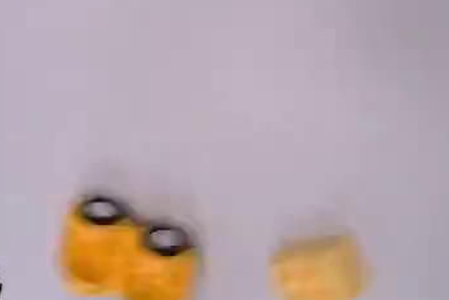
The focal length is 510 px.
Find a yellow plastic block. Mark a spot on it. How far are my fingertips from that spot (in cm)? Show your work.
Where the fingertips would meet: pixel (237, 261), depth ≈ 9.5 cm
Yellow plastic block: pixel (319, 273), depth ≈ 28.6 cm
Forward = object depth - fingertip depth = 28.6 - 9.5 = 19.1 cm
Right of the fingertips ≈ 4.8 cm
Down from the fingertips ≈ 7.7 cm
Straight-line distance = √(forward² + right² + down²) = √(19.1² + 4.8² + 7.7²) = 21.1 cm
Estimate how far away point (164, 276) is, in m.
0.316
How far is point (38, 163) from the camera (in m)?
0.363
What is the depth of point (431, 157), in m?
0.268
